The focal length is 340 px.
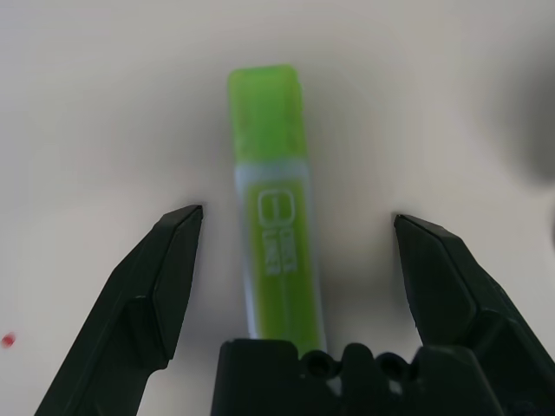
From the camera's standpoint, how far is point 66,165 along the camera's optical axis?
0.12m

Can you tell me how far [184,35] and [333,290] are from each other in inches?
4.19

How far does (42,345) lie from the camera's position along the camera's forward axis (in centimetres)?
11.8

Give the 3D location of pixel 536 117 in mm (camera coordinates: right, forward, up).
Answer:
(89, 116, 31)

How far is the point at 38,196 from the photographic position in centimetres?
12.3

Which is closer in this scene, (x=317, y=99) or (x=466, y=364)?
(x=466, y=364)

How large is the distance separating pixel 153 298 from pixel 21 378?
0.264ft

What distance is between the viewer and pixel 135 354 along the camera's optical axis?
7.9 centimetres

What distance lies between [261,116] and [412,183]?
56mm

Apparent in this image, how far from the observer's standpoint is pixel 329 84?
0.12 metres

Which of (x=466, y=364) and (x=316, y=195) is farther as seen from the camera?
(x=316, y=195)

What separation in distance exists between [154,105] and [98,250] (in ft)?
0.18

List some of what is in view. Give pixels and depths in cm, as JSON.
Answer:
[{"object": "lime-green highlighter", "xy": [273, 234], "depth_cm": 10.8}]

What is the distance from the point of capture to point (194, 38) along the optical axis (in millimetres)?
125

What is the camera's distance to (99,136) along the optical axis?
12.4 cm

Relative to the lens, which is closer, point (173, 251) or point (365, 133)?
point (173, 251)

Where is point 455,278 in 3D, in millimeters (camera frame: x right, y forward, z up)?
(43, 82, -17)

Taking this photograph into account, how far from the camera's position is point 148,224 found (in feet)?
0.40
